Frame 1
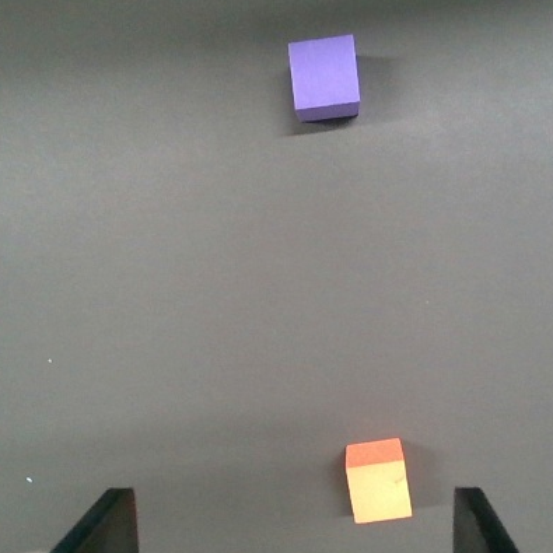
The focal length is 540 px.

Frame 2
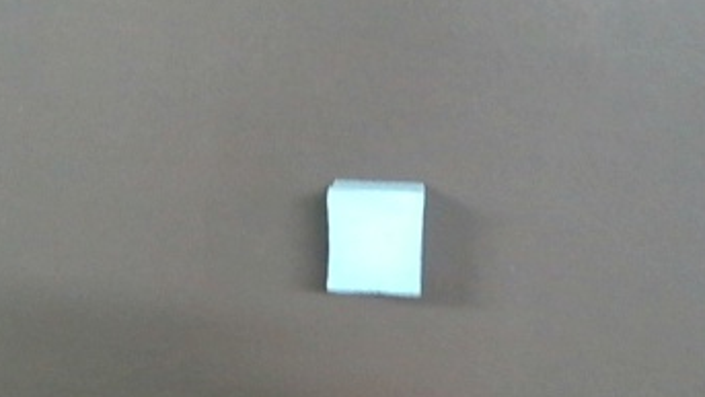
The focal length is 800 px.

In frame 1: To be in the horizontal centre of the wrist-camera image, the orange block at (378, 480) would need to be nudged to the left.
